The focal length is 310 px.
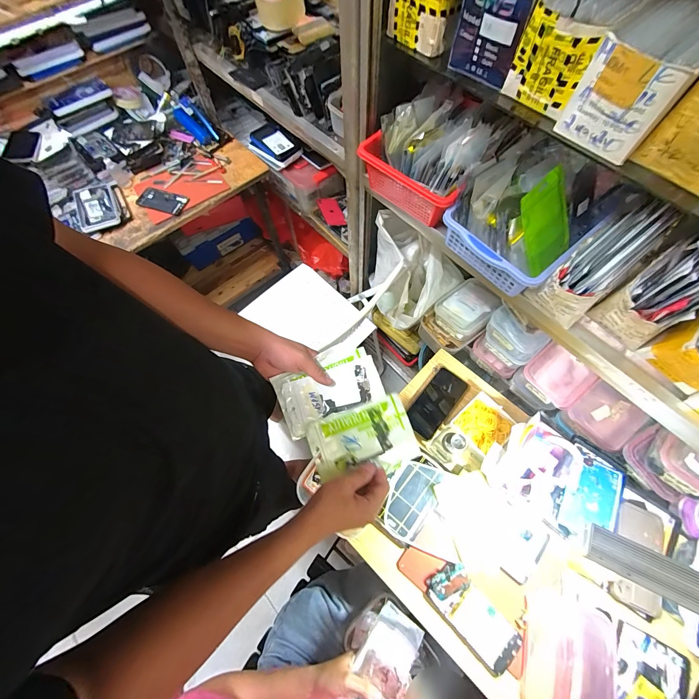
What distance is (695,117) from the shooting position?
295mm

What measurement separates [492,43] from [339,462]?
60.0 centimetres

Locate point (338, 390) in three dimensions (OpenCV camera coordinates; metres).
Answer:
(-0.018, 0.065, 0.498)

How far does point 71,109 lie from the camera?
0.887m

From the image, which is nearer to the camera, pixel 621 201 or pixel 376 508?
pixel 376 508

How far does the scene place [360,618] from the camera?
612 mm

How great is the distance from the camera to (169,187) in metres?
0.938

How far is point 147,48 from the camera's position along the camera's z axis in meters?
0.947

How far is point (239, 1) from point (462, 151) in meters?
0.701

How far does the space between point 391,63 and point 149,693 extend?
914 millimetres

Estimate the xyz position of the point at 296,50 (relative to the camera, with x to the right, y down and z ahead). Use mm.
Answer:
(-126, -703, 728)

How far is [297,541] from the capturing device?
1.217 feet

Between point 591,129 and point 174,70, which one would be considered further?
point 174,70

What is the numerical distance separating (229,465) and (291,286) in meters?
0.881

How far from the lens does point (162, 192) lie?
92.0 centimetres

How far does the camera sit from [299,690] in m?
0.495

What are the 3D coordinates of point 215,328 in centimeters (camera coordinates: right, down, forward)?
(-19.3, -3.1, 44.6)

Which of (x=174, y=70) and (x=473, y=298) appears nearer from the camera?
(x=473, y=298)

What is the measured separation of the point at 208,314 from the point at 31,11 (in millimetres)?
769

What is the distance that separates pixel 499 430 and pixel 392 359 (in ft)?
2.275

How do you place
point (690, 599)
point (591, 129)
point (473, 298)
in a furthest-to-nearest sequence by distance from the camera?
1. point (473, 298)
2. point (591, 129)
3. point (690, 599)

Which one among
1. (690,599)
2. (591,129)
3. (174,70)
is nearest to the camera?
(690,599)

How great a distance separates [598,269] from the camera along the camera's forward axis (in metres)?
0.435
